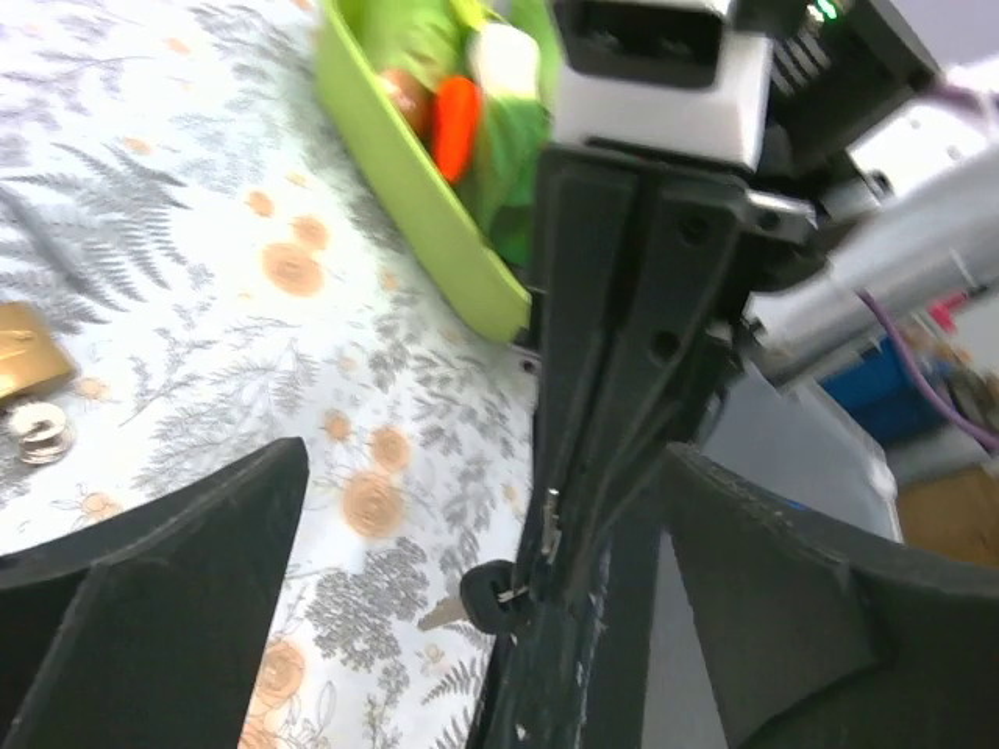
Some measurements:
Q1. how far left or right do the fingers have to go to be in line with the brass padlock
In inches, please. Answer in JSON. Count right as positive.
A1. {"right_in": -8.2}

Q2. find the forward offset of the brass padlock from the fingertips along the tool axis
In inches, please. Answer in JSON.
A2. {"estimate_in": 4.0}

